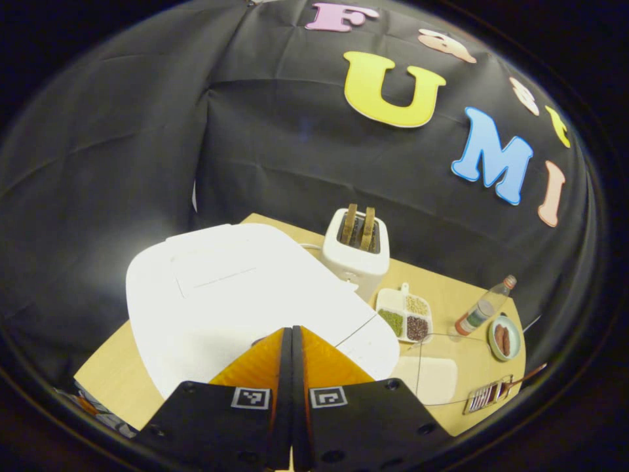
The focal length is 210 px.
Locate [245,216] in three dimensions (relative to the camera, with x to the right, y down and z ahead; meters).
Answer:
(-0.302, -0.098, 0.878)

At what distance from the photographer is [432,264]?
2.522 feet

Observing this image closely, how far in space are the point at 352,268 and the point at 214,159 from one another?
75.0cm

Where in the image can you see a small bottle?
(483, 311)

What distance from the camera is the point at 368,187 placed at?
688mm

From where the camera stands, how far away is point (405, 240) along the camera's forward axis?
75.0 cm

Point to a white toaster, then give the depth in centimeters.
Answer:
(356, 252), 43.5 centimeters

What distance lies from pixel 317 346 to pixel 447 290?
0.699 metres

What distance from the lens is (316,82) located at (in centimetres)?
52.5

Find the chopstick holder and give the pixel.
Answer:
[487,395]

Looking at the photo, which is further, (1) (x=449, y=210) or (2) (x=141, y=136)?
(1) (x=449, y=210)

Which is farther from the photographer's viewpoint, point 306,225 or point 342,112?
point 306,225

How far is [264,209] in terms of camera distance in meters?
0.833

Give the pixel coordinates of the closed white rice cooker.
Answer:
(235, 295)

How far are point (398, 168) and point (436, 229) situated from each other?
293 mm

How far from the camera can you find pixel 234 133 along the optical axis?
26.74 inches

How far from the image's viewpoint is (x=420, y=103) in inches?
19.20

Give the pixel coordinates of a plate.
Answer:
[504, 337]

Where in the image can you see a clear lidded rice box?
[433,377]

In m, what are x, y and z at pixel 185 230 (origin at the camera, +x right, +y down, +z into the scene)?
(-0.575, -0.031, 0.806)

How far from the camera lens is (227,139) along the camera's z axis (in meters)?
0.699

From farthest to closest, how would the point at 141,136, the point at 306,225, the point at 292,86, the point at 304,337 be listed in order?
the point at 306,225 > the point at 292,86 > the point at 141,136 > the point at 304,337

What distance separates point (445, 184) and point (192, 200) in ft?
3.461
